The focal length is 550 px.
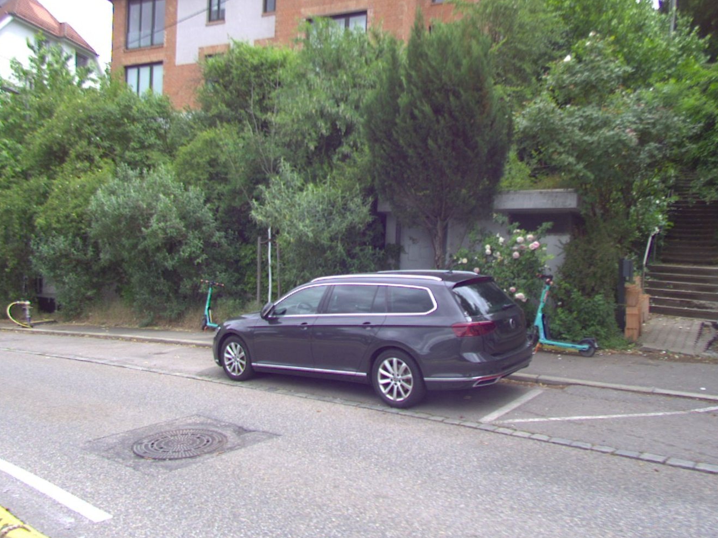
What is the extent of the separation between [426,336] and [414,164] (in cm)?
425

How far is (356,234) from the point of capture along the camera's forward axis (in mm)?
10604

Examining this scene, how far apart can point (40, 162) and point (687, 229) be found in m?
20.6

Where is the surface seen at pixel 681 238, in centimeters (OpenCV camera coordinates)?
(921, -86, 1596)

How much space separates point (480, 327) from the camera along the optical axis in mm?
5679

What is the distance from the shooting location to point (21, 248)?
17.4 meters

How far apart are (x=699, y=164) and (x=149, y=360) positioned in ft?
45.7

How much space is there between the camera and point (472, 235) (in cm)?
947

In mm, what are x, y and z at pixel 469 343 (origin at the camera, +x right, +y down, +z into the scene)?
(1136, 749, 5680)

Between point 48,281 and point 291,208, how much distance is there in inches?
548

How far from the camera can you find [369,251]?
40.4 feet

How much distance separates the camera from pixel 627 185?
426 inches

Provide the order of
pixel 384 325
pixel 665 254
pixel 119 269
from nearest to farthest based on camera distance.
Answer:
pixel 384 325, pixel 665 254, pixel 119 269

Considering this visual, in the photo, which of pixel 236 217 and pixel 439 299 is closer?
pixel 439 299

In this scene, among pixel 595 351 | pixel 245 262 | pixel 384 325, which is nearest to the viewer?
pixel 384 325

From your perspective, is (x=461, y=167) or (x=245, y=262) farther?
(x=245, y=262)

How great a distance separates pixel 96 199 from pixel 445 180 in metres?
9.24

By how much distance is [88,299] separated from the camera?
16.8 m

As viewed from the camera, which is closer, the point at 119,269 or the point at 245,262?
the point at 245,262

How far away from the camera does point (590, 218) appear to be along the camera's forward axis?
32.6 feet

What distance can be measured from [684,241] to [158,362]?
14.3 m

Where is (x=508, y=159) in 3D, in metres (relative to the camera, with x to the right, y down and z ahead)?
(2.54, -1.82, 9.45)

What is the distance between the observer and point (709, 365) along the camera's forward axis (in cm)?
731
